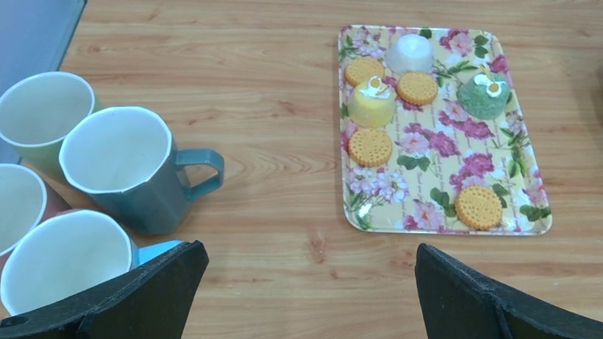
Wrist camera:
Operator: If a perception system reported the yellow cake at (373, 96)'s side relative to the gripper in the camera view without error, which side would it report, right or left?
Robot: Right.
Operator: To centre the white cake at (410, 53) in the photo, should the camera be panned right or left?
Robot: Right.
